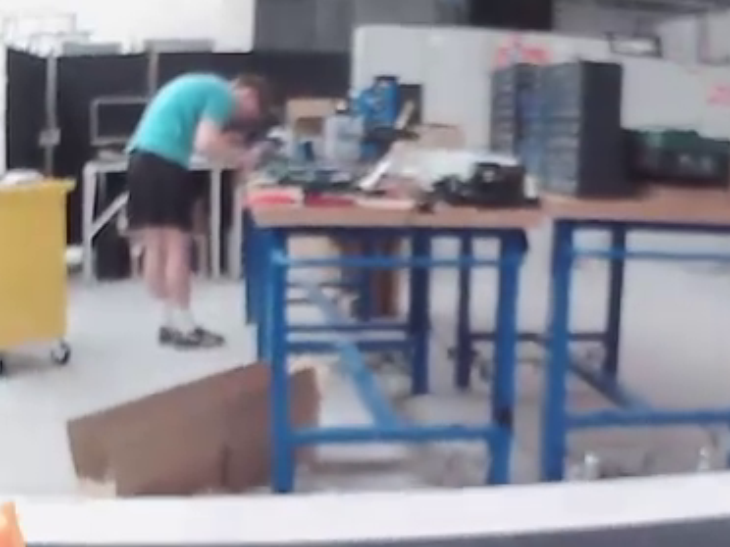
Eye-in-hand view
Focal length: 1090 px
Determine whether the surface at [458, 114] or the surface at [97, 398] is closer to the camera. The surface at [97, 398]
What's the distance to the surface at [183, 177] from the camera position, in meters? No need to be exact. About 4.8m
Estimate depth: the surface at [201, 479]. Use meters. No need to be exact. About 3.0m
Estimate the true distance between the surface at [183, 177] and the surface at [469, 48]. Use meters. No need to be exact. About 2.4m
